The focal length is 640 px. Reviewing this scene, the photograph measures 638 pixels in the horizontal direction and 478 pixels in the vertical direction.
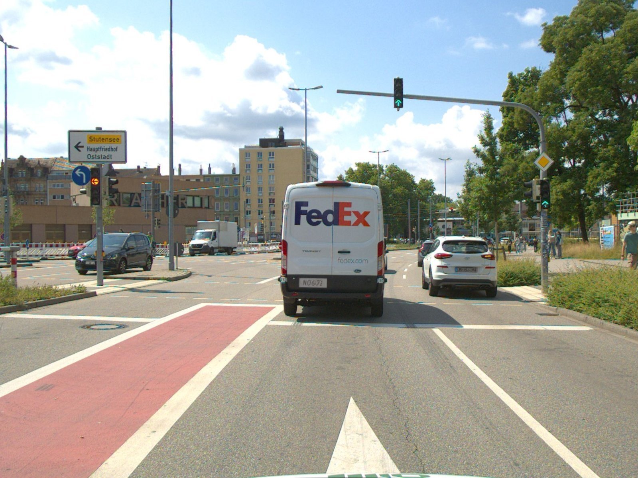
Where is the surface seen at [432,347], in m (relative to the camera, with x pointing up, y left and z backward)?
(-1.46, -1.61, -9.08)

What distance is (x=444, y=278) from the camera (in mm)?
17068

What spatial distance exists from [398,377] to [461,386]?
73 cm

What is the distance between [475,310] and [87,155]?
40.8ft

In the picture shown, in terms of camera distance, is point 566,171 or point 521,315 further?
point 566,171

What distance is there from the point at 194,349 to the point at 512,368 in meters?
4.20

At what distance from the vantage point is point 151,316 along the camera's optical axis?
12.6 m

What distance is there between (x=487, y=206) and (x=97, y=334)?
20268mm

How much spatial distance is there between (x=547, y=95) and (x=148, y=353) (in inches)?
1899

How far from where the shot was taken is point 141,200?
56.4m

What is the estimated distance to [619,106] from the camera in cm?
5097

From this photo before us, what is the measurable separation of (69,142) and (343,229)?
1149 cm

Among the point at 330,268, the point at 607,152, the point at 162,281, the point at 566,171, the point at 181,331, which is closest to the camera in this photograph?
the point at 181,331

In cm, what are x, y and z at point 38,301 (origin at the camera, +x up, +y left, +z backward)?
(-126, 594, -1390)

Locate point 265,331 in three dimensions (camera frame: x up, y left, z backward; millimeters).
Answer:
(-1448, 879, -10659)

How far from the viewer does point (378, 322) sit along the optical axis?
1179cm

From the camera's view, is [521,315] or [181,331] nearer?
[181,331]

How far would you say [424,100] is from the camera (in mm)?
18651

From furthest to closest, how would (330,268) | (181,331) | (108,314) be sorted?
(108,314)
(330,268)
(181,331)

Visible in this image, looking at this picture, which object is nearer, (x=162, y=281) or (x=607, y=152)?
(x=162, y=281)

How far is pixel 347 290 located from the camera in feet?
38.0

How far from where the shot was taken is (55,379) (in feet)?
22.6

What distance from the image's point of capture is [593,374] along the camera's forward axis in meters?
7.24
